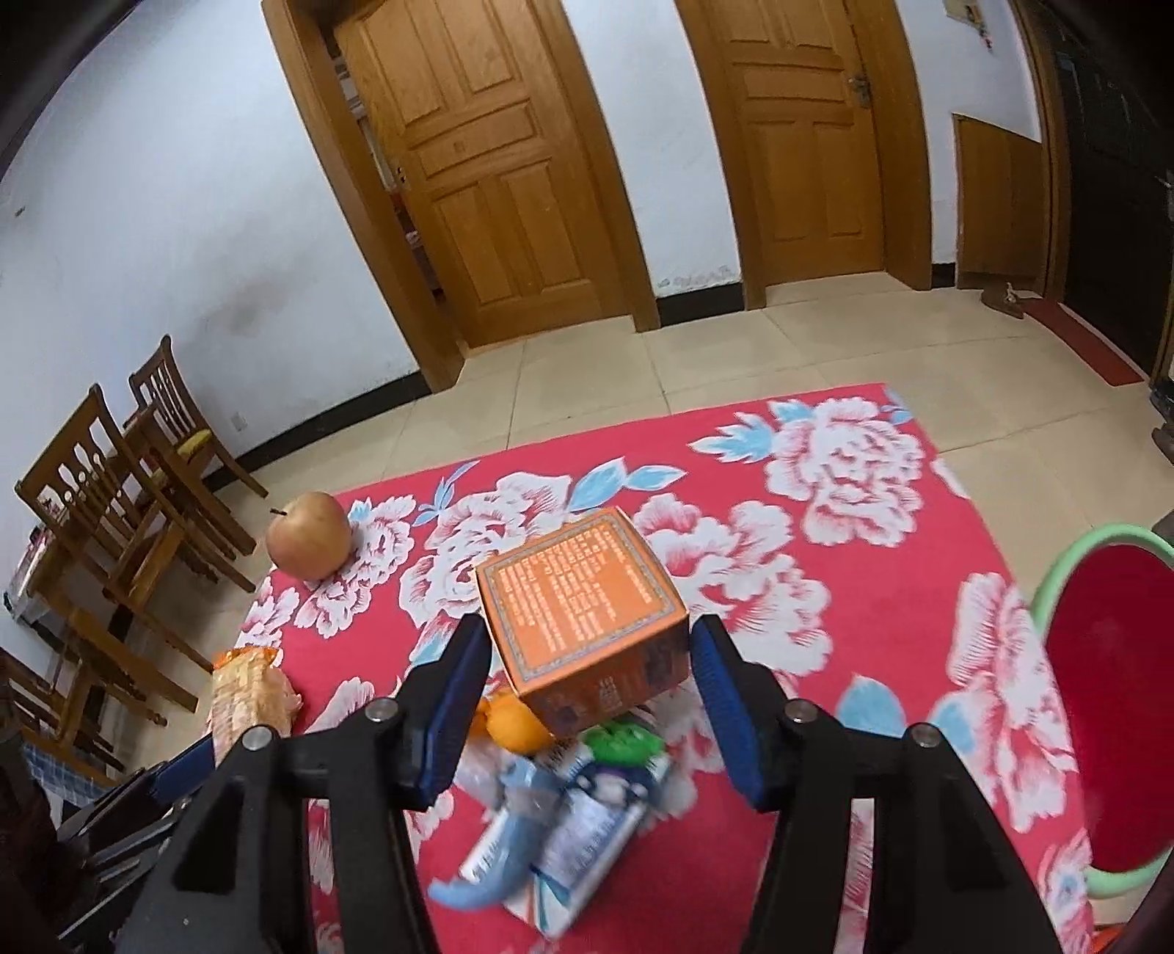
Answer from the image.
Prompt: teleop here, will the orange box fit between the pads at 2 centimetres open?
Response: no

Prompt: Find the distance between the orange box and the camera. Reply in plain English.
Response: Relative to the camera, the orange box sits at a depth of 11.0 centimetres.

